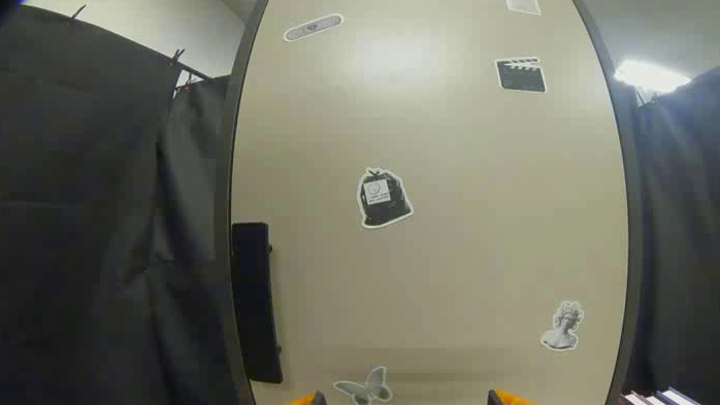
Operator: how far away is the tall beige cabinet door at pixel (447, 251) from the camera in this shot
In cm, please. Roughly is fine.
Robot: 24 cm from the camera.
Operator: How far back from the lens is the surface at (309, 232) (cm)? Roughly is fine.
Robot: 26 cm from the camera.
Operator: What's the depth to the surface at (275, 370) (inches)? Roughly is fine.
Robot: About 10 in.
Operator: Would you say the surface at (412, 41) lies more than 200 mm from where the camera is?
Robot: Yes.
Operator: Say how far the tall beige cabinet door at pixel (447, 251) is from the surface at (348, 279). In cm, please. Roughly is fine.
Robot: Roughly 8 cm in a straight line.
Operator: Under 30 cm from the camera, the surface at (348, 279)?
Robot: Yes.
